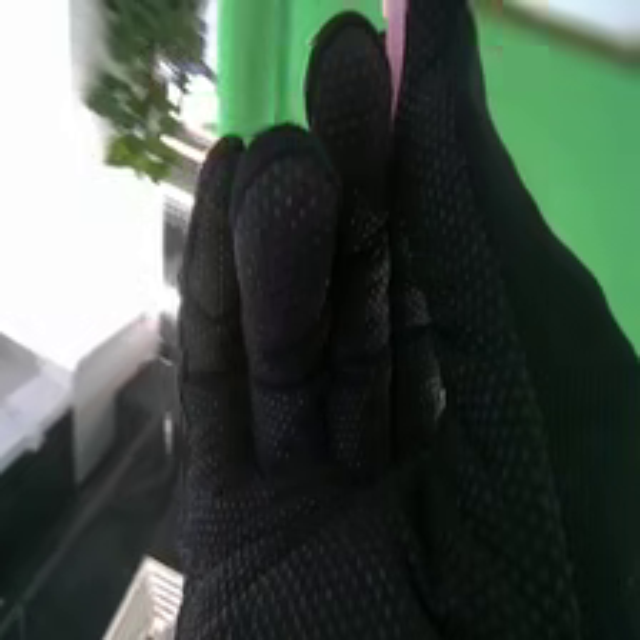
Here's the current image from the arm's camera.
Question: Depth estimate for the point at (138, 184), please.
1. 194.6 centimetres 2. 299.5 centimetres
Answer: 2

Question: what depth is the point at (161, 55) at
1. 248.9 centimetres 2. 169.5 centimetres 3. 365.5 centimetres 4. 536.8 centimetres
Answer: 1

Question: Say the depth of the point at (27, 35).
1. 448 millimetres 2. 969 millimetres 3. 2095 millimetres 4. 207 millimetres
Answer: 3

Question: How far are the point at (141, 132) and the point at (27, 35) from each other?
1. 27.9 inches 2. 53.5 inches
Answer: 1

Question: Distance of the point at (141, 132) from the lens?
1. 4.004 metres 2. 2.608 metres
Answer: 2

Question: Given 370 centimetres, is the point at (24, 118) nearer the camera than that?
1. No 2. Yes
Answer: 2

